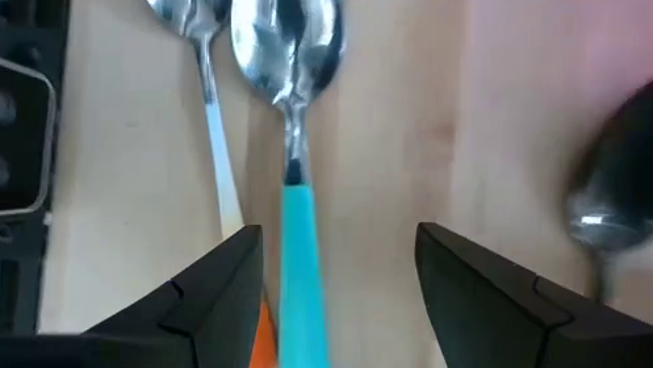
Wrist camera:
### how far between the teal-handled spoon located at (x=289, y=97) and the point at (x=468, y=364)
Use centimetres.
9.3

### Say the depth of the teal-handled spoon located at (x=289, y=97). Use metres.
0.139

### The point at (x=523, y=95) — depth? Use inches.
6.2

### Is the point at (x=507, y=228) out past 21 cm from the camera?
no

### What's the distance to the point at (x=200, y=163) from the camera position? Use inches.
5.8

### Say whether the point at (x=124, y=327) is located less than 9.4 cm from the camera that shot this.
yes

